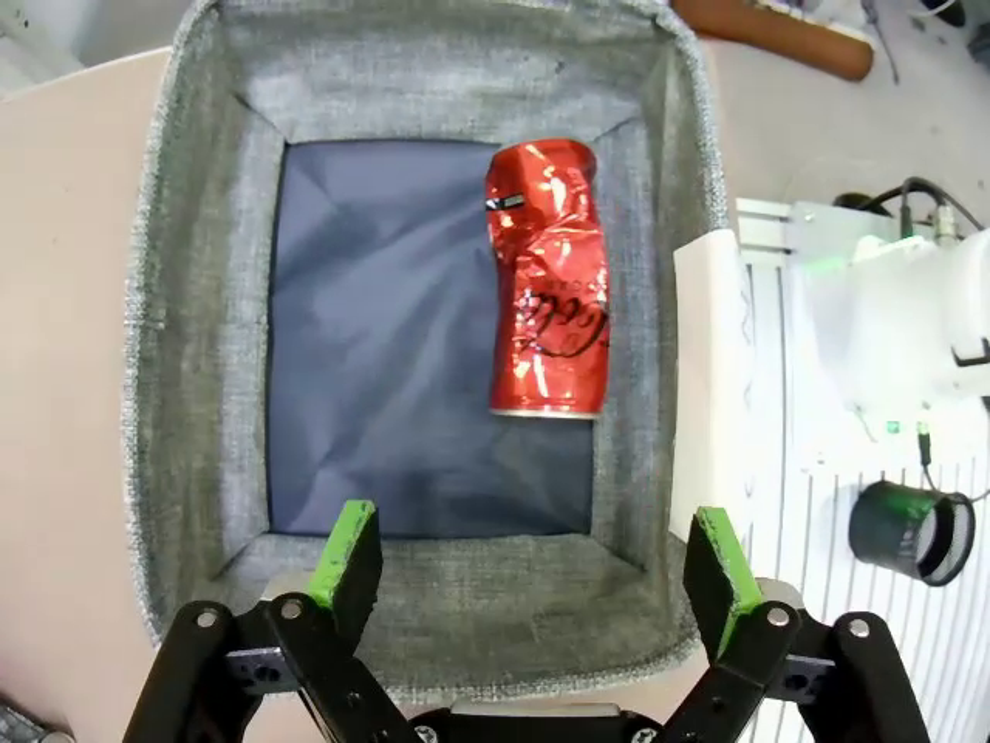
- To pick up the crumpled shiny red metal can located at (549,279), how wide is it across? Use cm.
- About 4.6 cm
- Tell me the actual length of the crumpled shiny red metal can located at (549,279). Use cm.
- About 11.7 cm
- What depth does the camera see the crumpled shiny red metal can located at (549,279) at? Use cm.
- About 22.4 cm
